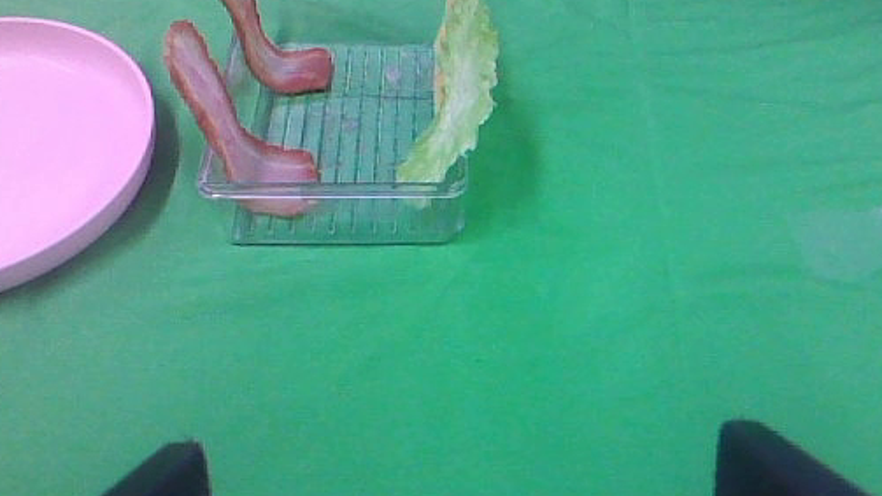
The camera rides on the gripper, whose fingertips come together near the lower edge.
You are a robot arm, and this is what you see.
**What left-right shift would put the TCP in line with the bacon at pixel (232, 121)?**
107 millimeters to the left

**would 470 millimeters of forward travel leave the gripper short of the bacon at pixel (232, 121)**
Nope

